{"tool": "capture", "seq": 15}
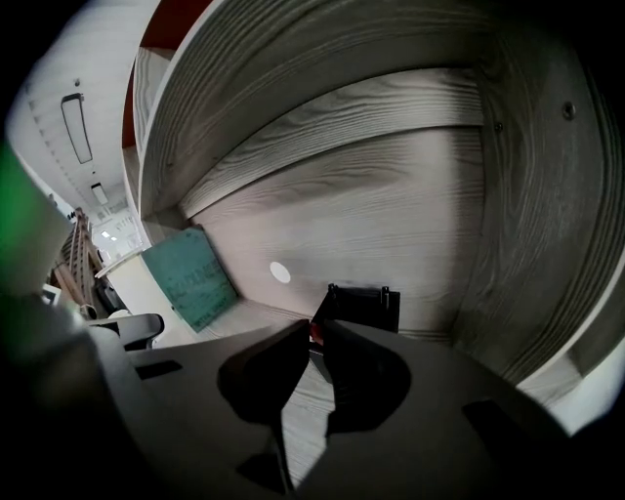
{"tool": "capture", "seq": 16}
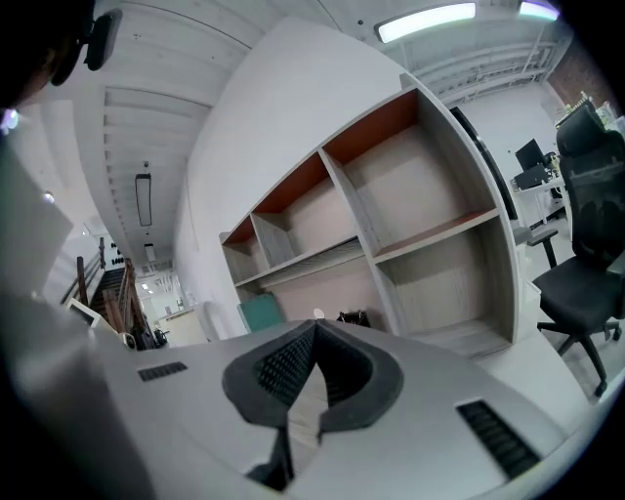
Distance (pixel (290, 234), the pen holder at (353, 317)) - 14.4 in
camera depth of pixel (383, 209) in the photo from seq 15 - 5.7 in
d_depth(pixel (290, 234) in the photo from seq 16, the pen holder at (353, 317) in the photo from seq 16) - 5.8 in
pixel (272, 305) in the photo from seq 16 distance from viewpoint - 26.3 in
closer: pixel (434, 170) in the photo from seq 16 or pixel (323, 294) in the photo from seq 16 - pixel (434, 170) in the photo from seq 16
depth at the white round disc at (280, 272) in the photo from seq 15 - 10.8 in
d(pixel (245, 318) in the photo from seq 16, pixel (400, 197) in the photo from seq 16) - 27.4 in
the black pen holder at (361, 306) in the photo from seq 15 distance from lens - 6.3 in
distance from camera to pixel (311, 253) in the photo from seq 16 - 14.0 in
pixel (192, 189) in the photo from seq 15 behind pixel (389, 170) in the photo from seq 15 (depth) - 5.1 in
